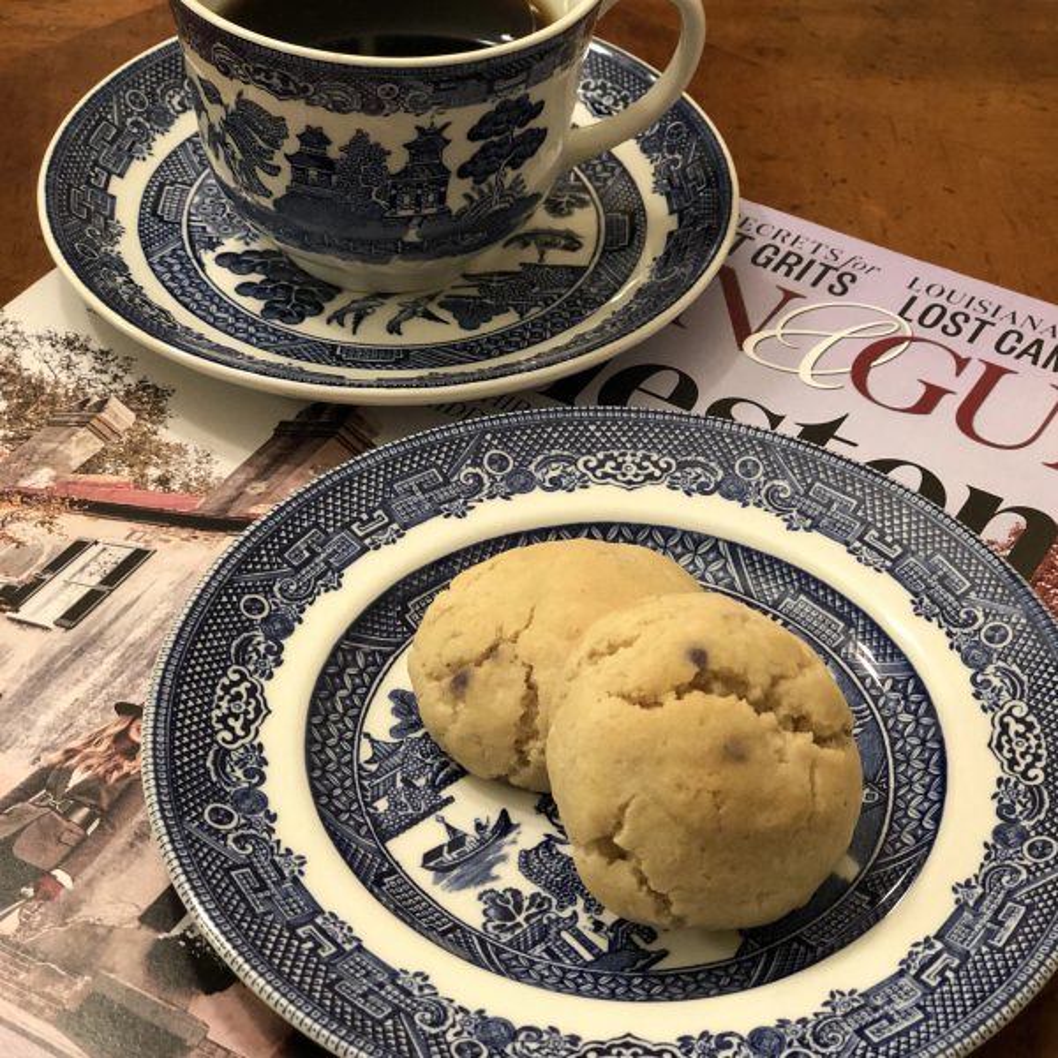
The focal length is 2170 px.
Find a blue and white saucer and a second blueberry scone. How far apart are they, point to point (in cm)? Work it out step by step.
Blue and white saucer: pixel (379, 344), depth ~ 45.4 cm
Second blueberry scone: pixel (702, 766), depth ~ 34.3 cm
Difference in the image plane ~ 9.6 cm
Depth difference = 45.4 - 34.3 = 11.1 cm
Straight-line distance = sqrt(difference in the image plane**2 + depth difference**2) = sqrt(9.6**2 + 11.1**2) = 14.7 cm
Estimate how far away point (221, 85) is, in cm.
43.5
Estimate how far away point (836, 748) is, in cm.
35.6
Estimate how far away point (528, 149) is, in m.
0.45
